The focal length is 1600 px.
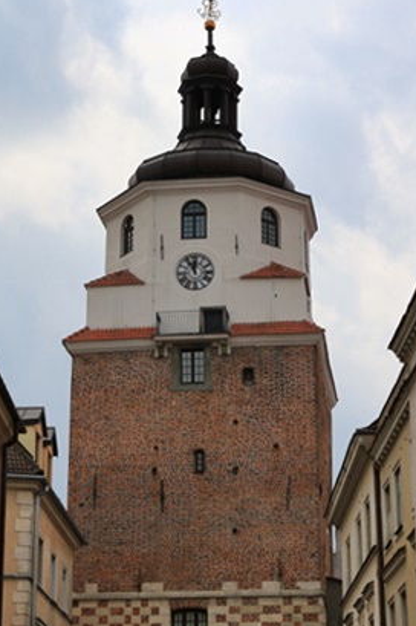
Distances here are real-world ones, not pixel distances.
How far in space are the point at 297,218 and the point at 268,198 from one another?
1542 mm

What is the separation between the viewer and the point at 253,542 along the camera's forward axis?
51.0 m

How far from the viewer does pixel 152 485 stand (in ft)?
169

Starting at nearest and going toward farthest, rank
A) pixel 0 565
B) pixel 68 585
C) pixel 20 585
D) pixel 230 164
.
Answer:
pixel 0 565, pixel 20 585, pixel 68 585, pixel 230 164

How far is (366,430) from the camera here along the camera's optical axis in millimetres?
38207

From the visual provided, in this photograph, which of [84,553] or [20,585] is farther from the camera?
[84,553]

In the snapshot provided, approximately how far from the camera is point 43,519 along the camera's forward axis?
41.5 m

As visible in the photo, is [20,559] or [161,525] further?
[161,525]

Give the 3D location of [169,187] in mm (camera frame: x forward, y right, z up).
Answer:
(55780, -1354, 4370)

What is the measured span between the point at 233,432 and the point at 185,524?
335cm

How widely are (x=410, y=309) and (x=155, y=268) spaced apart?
1005 inches

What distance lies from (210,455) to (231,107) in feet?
49.0

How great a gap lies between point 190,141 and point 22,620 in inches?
950

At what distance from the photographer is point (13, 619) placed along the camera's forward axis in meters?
39.2

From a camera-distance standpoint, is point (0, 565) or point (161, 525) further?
point (161, 525)

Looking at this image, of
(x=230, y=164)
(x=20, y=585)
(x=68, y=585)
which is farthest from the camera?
(x=230, y=164)

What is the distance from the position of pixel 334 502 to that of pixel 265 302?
970 cm

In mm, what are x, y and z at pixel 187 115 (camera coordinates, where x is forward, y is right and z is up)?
(60169, -771, 7420)

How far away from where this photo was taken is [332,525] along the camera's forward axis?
49.6 m

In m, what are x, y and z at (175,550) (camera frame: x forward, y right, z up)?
(51.03, -1.04, -7.56)

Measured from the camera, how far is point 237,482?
51.6 m

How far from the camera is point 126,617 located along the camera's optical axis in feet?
165

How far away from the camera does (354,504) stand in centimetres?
4292
